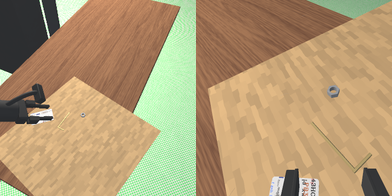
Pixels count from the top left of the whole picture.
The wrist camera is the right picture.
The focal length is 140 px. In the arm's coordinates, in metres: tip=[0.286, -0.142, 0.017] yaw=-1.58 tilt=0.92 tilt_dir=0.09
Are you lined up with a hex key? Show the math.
Hex key: pixel (340, 154)
Where the gripper would land if lowered vertically: (333, 181)
Gap right in the image ≈ 0.011 m
Gap up in the image ≈ 0.027 m
Image right, in the arm's axes = (cos(yaw), sin(yaw)) = (cos(-1.58), sin(-1.58)) = (-0.009, -1.000)
Image up, in the arm's axes = (-sin(yaw), cos(yaw)) = (1.000, -0.009)
Move = gap right × image right + gap up × image up = 0.011 × (-0.009, -1.000) + 0.027 × (1.000, -0.009) = (0.027, -0.011) m
Target = tip + move = (0.286, -0.142) + (0.027, -0.011) = (0.313, -0.153) m
Length of the move = √(0.027² + (-0.011)²) = 0.029 m
Lined up (within 0.02 m)? 0.029 ≥ 0.02, so no
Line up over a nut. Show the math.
Nut: pixel (333, 89)
Where the gripper would land if lowered vertically: (333, 181)
Gap right in the image ≈ 0.009 m
Gap up in the image ≈ 0.120 m
Image right, in the arm's axes = (cos(yaw), sin(yaw)) = (cos(-1.58), sin(-1.58)) = (-0.009, -1.000)
Image up, in the arm's axes = (-sin(yaw), cos(yaw)) = (1.000, -0.009)
Move = gap right × image right + gap up × image up = 0.009 × (-0.009, -1.000) + 0.120 × (1.000, -0.009) = (0.120, -0.010) m
Target = tip + move = (0.286, -0.142) + (0.120, -0.010) = (0.406, -0.152) m
Length of the move = √(0.120² + (-0.010)²) = 0.120 m
Already lined up (within 0.02 m)? 0.120 ≥ 0.02, so no
